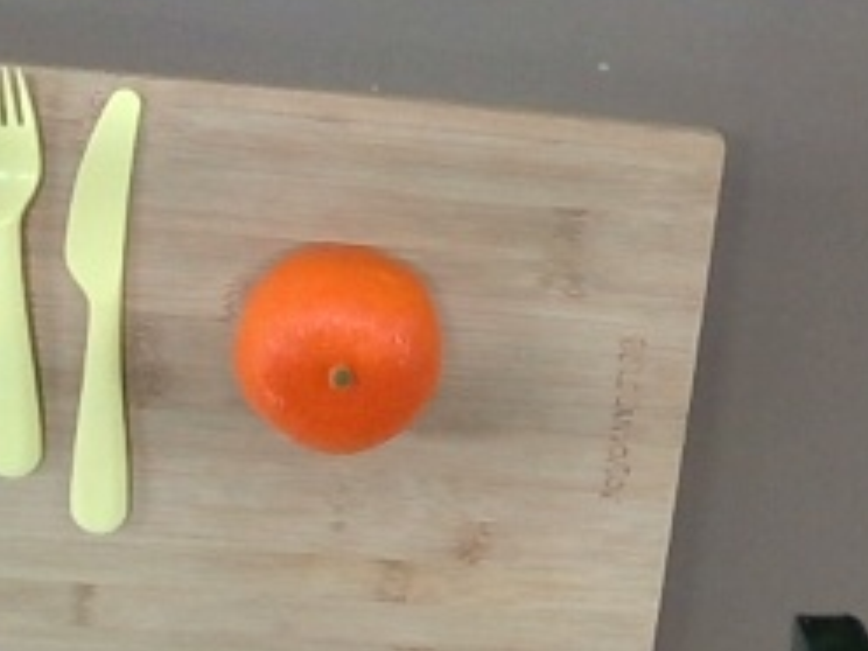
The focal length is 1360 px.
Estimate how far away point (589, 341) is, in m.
0.535
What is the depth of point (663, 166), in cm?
52.6
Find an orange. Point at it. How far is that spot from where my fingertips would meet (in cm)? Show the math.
Where the fingertips would meet: pixel (395, 647), depth ≈ 16.4 cm
Orange: pixel (341, 348), depth ≈ 47.1 cm
Ahead = object depth - fingertip depth = 47.1 - 16.4 = 30.7 cm
Right of the fingertips ≈ -3.8 cm
Down from the fingertips ≈ 1.2 cm
Total distance = √(ahead² + right² + down²) = √(30.7² + (-3.8)² + 1.2²) = 31.0 cm
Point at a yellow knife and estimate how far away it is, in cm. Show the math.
Pixel: (106, 169)
Edge pixels: (93, 530), (105, 103)
Span in the image = √((105 - 93)² + (530 - 103)²) = 427 px
Real span ≈ 16.8 cm
Distance from the camera = focal length · real span / span in the image = 1360 · 16.8 / 427 = 53.5 cm
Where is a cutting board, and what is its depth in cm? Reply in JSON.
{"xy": [488, 547], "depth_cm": 54.8}
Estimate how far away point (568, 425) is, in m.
0.541
